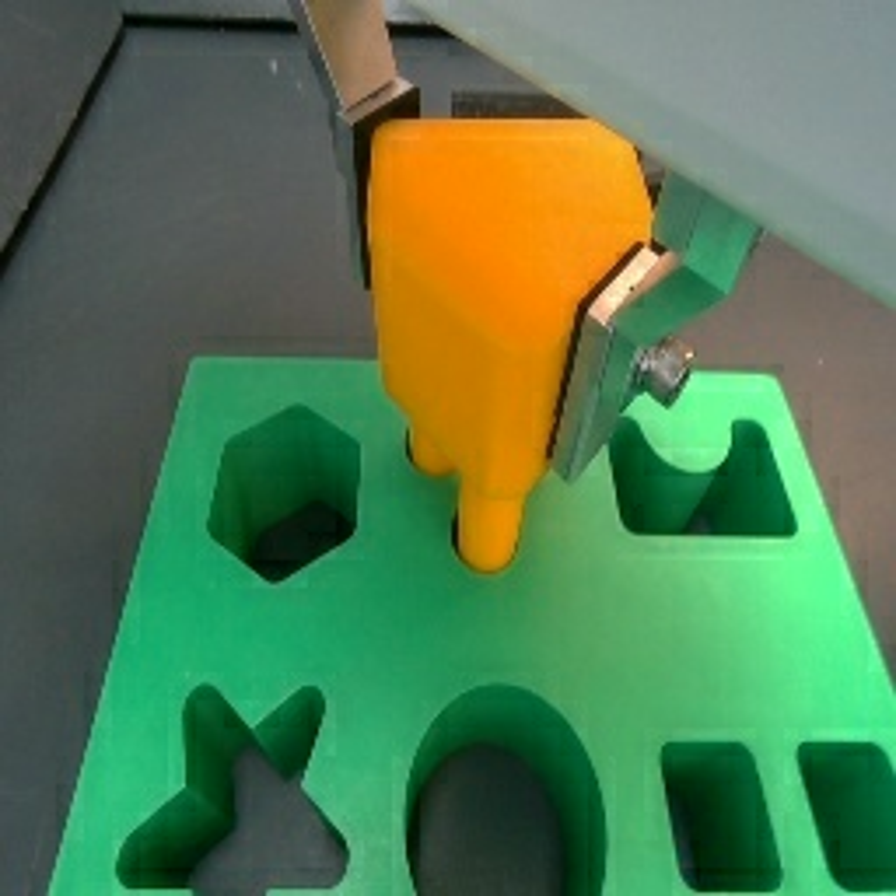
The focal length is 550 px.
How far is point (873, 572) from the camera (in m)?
0.232
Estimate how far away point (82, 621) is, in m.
0.208
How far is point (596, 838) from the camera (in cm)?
14.7
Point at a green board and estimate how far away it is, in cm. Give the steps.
Position in the image: (680, 638)
Endpoints: (120, 628), (866, 628)
Span in the image = 866 - 120 = 746 px
Physical span ~ 22.5 cm
Depth = focal length * physical span / span in the image = 550 * 22.5 / 746 = 16.6 cm
